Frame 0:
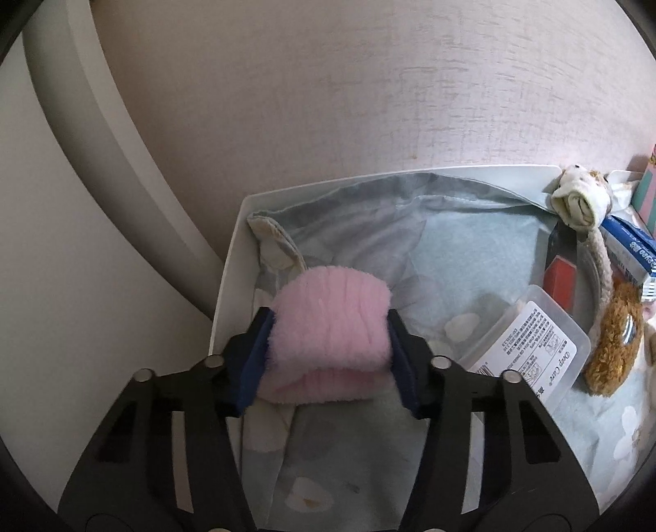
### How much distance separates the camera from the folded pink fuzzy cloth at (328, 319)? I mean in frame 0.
9.6 cm

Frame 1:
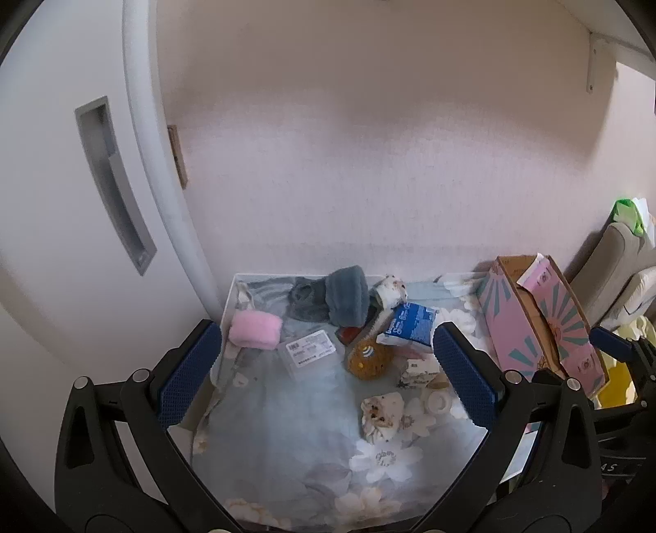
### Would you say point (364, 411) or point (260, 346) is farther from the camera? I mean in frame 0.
point (364, 411)

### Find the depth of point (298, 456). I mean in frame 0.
11.3 cm

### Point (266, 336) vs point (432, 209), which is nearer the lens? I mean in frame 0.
point (266, 336)

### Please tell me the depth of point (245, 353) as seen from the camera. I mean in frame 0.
7.8 cm

